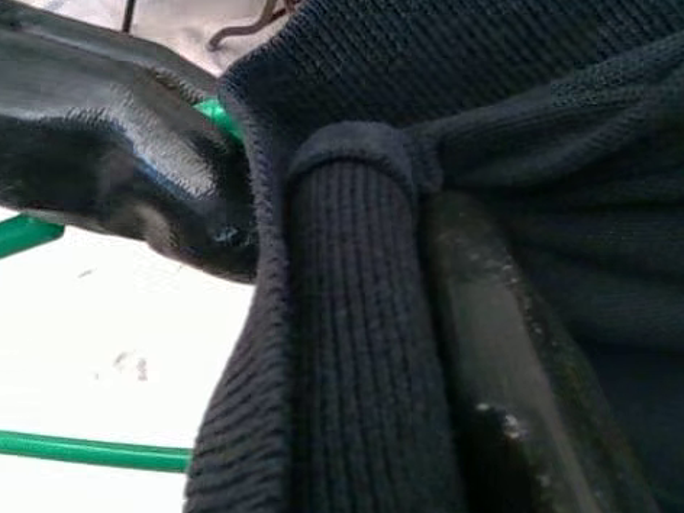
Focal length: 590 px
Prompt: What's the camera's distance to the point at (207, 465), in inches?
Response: 2.8

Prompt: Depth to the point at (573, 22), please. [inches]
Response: 3.0

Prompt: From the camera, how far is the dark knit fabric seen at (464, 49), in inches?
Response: 3.2

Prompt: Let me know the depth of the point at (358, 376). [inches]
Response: 2.5

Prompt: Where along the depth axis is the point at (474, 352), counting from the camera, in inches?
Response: 2.4

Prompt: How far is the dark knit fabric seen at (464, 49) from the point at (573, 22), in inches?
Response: 0.6

